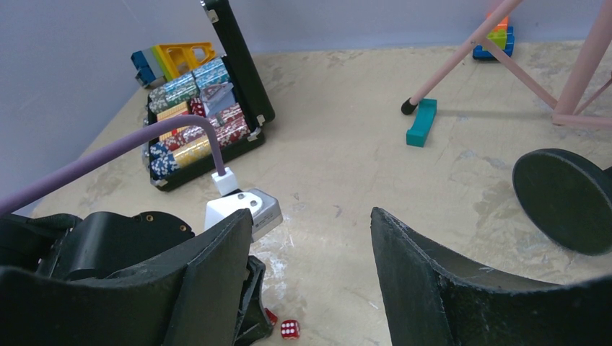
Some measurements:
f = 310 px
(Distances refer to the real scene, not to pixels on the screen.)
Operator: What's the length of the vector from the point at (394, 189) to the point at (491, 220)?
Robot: Looks like 12.1cm.
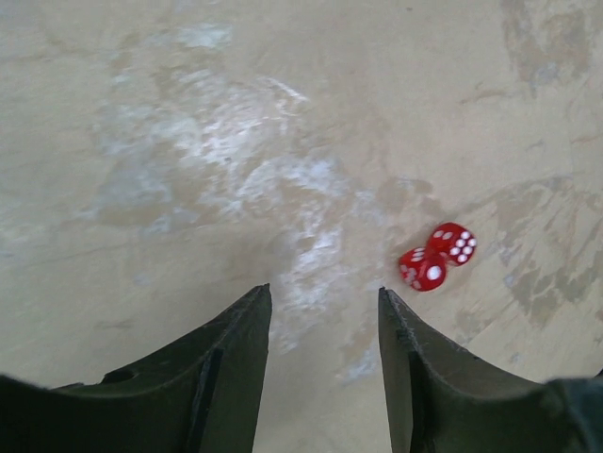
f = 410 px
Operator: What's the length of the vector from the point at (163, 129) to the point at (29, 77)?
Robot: Looks like 4.4cm.
